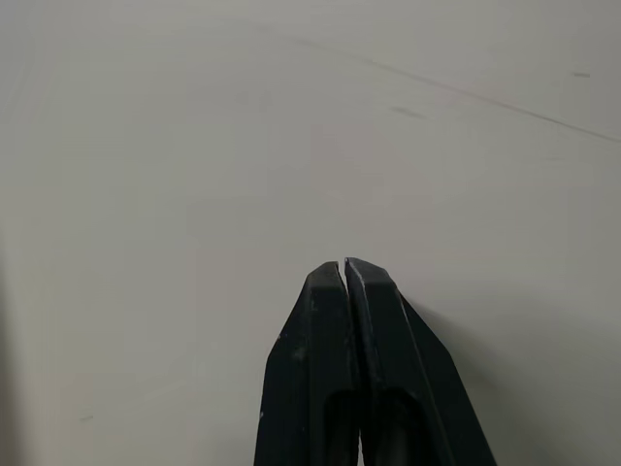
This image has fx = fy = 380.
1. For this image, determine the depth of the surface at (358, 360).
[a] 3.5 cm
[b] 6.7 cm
[b]
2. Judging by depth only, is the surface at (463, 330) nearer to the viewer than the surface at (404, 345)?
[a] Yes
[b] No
[b]
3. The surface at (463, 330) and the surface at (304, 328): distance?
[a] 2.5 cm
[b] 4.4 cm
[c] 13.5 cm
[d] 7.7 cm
[b]
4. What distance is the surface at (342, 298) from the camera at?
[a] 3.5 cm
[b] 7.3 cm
[b]
